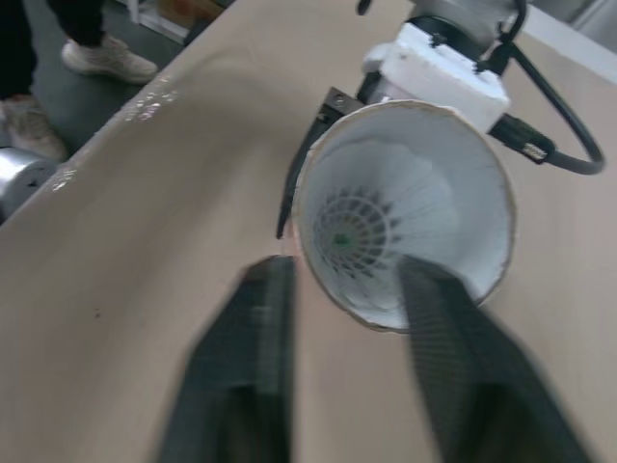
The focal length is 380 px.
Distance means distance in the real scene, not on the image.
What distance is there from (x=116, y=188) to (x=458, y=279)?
0.693 ft

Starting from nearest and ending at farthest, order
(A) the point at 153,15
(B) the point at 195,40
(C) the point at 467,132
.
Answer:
(C) the point at 467,132
(B) the point at 195,40
(A) the point at 153,15

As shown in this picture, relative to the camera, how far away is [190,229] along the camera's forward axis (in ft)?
0.75

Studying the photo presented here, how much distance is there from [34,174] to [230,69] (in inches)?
7.29

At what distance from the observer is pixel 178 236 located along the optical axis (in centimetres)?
22.5

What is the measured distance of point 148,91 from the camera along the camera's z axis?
272 mm

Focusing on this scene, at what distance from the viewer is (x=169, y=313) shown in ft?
0.66

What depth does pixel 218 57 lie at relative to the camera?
31.2 cm

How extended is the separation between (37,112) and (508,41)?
108.4cm

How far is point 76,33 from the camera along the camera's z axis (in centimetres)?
101.8

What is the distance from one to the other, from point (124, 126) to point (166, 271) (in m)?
0.11

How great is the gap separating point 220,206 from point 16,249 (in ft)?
0.36

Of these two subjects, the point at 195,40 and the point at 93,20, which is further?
the point at 93,20

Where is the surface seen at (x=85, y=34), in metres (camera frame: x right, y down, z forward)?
(-0.615, -0.541, 1.026)

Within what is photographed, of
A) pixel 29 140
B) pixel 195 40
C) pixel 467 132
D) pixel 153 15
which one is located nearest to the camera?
pixel 467 132

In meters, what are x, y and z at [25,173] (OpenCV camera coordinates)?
(-0.235, -0.048, 0.309)

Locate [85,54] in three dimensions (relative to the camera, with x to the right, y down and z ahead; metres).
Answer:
(-0.643, -0.507, 1.071)

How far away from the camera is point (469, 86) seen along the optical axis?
0.433ft

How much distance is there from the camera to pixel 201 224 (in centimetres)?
23.3

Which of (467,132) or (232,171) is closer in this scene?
(467,132)

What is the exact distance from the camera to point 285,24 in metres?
0.36

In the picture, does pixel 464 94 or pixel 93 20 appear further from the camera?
pixel 93 20

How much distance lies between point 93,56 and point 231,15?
966 mm
